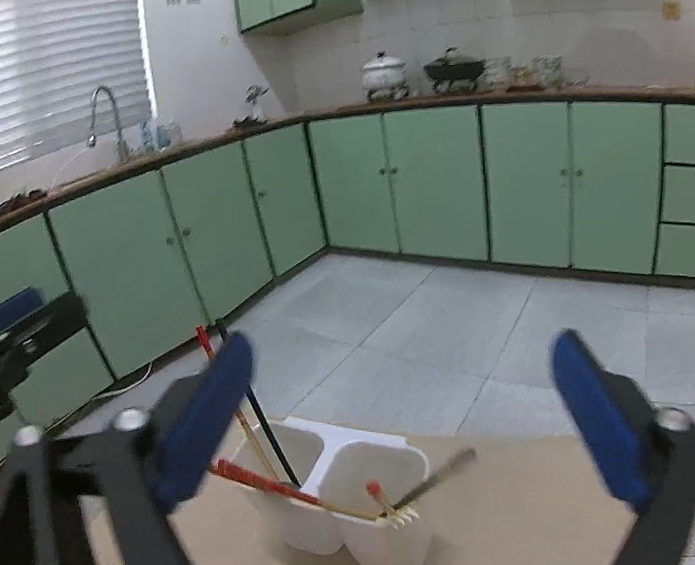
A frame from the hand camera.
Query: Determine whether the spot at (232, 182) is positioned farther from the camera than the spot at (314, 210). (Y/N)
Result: N
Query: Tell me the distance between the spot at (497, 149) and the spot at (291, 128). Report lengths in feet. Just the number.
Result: 3.4
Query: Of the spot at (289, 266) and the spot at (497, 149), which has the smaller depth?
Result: spot at (497, 149)
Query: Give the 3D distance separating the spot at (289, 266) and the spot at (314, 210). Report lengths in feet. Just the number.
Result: 1.1
